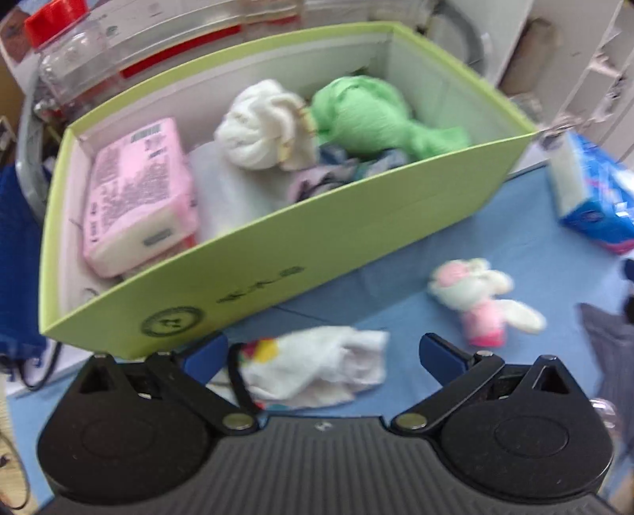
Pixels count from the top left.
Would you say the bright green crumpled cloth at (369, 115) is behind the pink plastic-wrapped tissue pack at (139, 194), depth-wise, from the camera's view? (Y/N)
Y
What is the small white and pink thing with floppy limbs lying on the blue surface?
A plush toy
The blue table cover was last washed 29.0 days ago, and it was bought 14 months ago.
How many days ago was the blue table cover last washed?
The blue table cover was last washed 29.0 days ago.
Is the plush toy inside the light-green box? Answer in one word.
No
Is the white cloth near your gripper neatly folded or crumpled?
The white cloth is crumpled.
